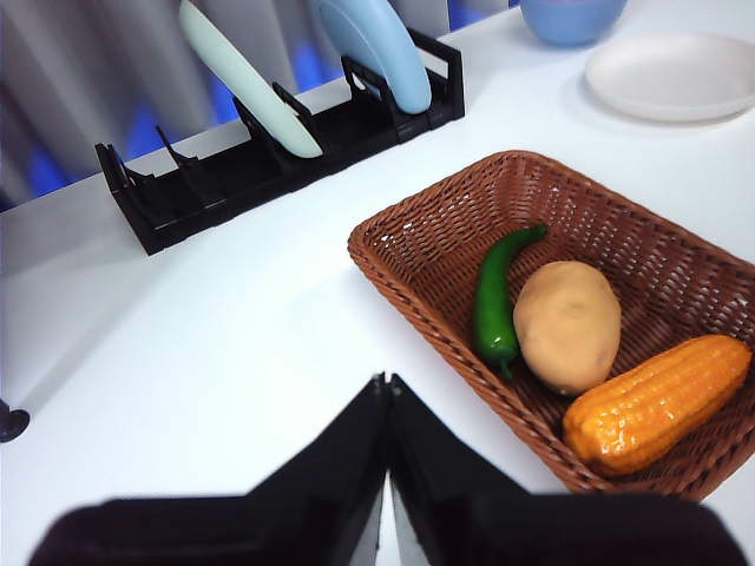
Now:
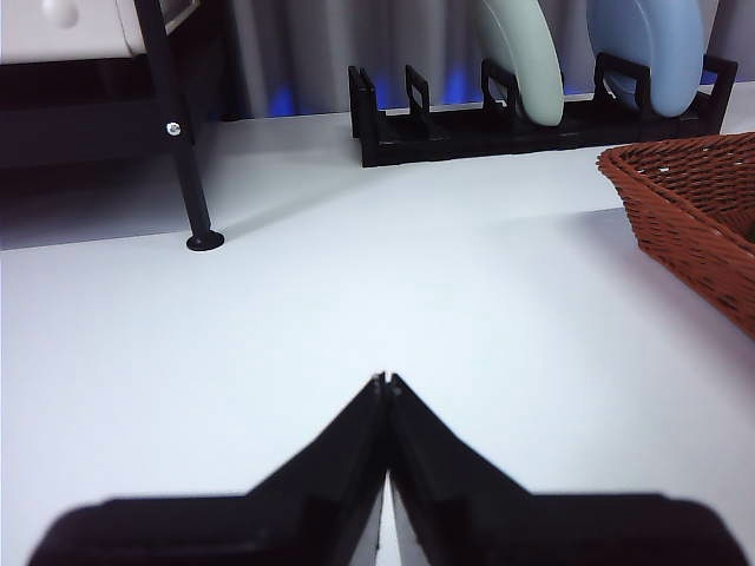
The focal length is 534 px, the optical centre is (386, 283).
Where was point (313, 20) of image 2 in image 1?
[36, 90]
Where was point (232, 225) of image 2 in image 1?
[32, 393]
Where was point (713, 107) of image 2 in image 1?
[452, 90]
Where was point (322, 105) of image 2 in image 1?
[85, 168]
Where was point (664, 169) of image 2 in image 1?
[407, 225]
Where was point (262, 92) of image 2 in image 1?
[13, 178]
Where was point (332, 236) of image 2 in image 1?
[136, 371]
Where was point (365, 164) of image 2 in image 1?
[149, 251]
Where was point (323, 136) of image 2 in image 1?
[99, 215]
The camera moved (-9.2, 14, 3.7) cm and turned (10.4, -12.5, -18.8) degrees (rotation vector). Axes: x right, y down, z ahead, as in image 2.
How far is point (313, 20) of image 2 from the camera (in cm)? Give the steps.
Same point in image 1: (36, 90)
Lens distortion: small
Corrected for the turn = (36, 90) rotated by (-10.4, 12.5, 18.8) degrees = (248, 136)
Parallax in y = 136 - 20 = 116 px
Pixels from centre = 136 - 283 = -147 px
Depth = (focal length * move down - pixels from centre * move ahead) / parallax = (534 * 14 - (-147) * 3.7) / 116 = (7476 - (-543.9)) / 116 = 8019.9 / 116 = 69.1 cm
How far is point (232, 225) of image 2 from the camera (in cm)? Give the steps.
Same point in image 1: (32, 393)
Lens distortion: small
Corrected for the turn = (32, 393) rotated by (-10.4, 12.5, 18.8) degrees = (141, 383)
Parallax in y = 383 - 225 = 158 px
Pixels from centre = 383 - 283 = 100 px
Depth = (focal length * move down - pixels from centre * move ahead) / parallax = (534 * 14 - 100 * 3.7) / 158 = (7476 - 370) / 158 = 7106 / 158 = 45.0 cm
